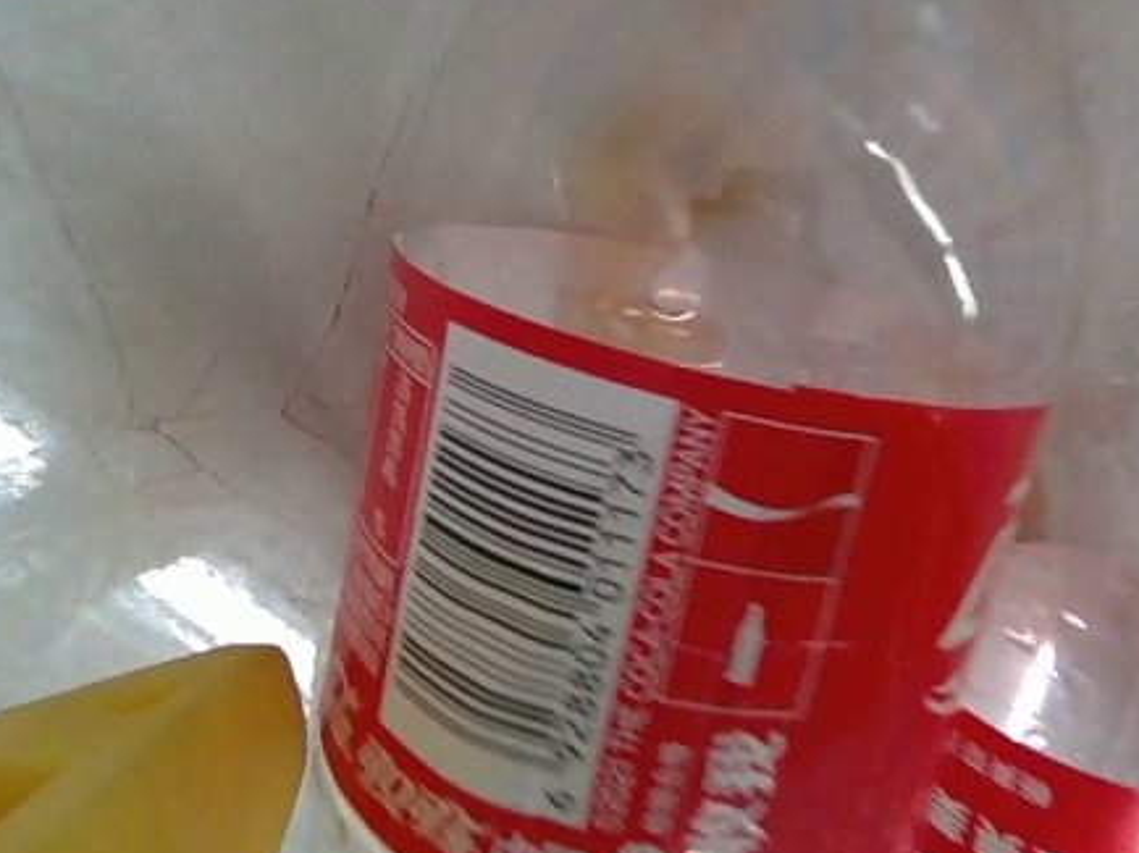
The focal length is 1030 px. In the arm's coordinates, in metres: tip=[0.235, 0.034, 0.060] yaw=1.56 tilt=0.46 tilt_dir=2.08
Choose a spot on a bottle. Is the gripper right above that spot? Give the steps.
Bottle: pixel (728, 213)
Where the gripper would land: (595, 506)
Gap right in the image ≈ 0.018 m
Gap up in the image ≈ 0.037 m
Image right, in the arm's axes = (cos(yaw), sin(yaw)) = (cos(1.56), sin(1.56)) = (0.011, 1.000)
Image up, in the arm's axes = (-sin(yaw), cos(yaw)) = (-1.000, 0.011)
Move = gap right × image right + gap up × image up = 0.018 × (0.011, 1.000) + 0.037 × (-1.000, 0.011) = (-0.037, 0.018) m
Target = tip + move = (0.235, 0.034) + (-0.037, 0.018) = (0.198, 0.052) m
Length of the move = √((-0.037)² + 0.018²) = 0.041 m
Lined up (within 0.02 m)? 0.041 ≥ 0.02, so no
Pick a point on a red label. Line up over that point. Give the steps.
Red label: pixel (589, 594)
Where the gripper would land: (595, 506)
Gap right in the image ≈ -0.014 m
Gap up in the image ≈ 0.016 m, after correcting for the viewing angle (in raw pixels, the point is below the landing spot)
Image right, in the arm's axes = (cos(yaw), sin(yaw)) = (cos(1.56), sin(1.56)) = (0.011, 1.000)
Image up, in the arm's axes = (-sin(yaw), cos(yaw)) = (-1.000, 0.011)
Move = gap right × image right + gap up × image up = -0.014 × (0.011, 1.000) + 0.016 × (-1.000, 0.011) = (-0.016, -0.014) m
Target = tip + move = (0.235, 0.034) + (-0.016, -0.014) = (0.219, 0.020) m
Length of the move = √((-0.016)² + (-0.014)²) = 0.021 m
Lined up before the move (within 0.02 m)? 0.021 ≥ 0.02, so no
